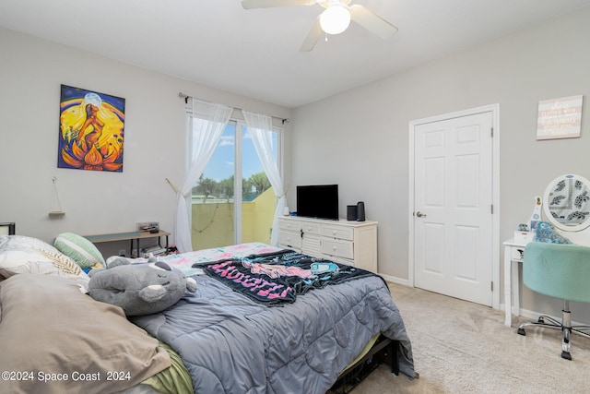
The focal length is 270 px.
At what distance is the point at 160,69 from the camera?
3535 mm

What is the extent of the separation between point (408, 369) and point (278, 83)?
3.67 metres

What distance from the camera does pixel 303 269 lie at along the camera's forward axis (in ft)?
6.72

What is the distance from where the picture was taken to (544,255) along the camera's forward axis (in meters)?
2.14

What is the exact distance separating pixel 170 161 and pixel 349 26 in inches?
108

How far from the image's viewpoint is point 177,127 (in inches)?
149

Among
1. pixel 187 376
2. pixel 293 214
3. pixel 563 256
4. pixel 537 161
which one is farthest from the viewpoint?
pixel 293 214

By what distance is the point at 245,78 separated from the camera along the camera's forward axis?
380 cm

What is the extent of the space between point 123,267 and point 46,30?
2.91 meters

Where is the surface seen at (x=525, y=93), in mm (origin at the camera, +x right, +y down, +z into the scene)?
(2246, -1008, 2660)

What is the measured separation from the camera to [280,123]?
5.03m

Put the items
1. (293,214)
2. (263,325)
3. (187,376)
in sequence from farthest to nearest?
(293,214)
(263,325)
(187,376)

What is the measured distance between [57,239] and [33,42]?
2205 millimetres

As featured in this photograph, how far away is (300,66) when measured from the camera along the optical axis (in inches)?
136

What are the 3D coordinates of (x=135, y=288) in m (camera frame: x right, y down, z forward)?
(-0.70, 0.40, 1.20)

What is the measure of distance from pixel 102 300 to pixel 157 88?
319 centimetres

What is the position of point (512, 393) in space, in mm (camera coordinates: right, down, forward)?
(1312, 1187, 1646)

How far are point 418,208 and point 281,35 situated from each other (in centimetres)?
257

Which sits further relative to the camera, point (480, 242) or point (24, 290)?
point (480, 242)

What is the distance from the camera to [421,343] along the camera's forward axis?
7.23ft

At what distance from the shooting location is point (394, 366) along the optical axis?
1.82m

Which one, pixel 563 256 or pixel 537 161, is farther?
pixel 537 161

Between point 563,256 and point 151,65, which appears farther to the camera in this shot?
point 151,65
